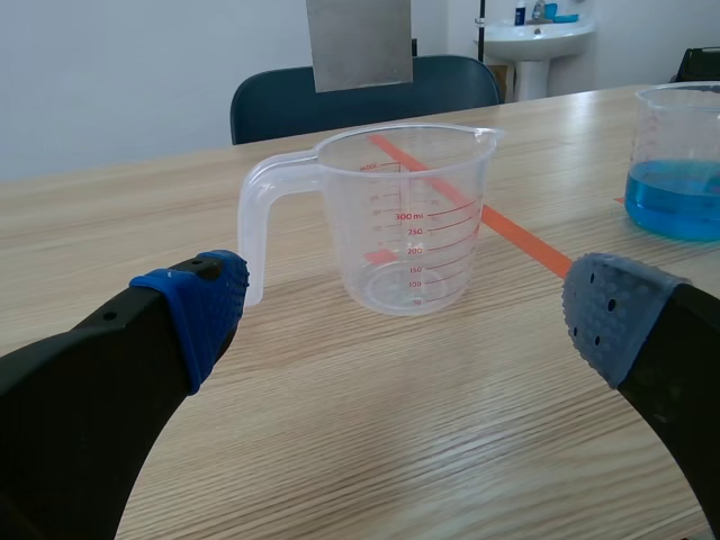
Operator: Would you say the surface at (160, 120) or the surface at (683, 303) is farther from the camera? Answer in JSON.
Robot: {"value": "surface at (160, 120)"}
Operator: How far does the camera sit from the surface at (183, 99)? In cm, please. Answer in JSON.
Robot: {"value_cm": 105.0}
Operator: Estimate depth: the surface at (351, 107). In cm, please. Answer in JSON.
Robot: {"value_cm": 70.3}
Operator: Nearer to camera: the surface at (368, 237), or the surface at (62, 216)? Answer in JSON.
Robot: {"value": "surface at (368, 237)"}
Operator: Could you tell me how far apart the surface at (160, 120) and the surface at (351, 107) really are? In cm, please. Answer in JSON.
Robot: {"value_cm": 57.2}
Operator: distance camera the surface at (295, 379)
In cm, please. Answer in JSON.
Robot: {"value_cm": 20.9}
